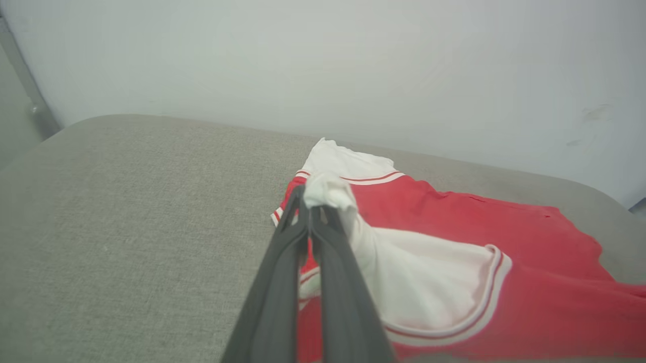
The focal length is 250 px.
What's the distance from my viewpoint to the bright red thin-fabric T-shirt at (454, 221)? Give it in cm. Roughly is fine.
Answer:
It's roughly 33cm from the lens.
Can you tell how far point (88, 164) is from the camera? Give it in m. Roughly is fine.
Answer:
Depth: 0.31m.
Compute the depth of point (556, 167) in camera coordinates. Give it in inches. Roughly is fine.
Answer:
Roughly 28in.
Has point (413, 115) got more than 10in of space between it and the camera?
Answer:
yep
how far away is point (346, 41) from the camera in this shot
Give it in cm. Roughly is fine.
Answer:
It's about 51cm away.
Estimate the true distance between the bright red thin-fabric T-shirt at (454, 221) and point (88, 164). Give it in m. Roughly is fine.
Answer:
They're about 0.48m apart.
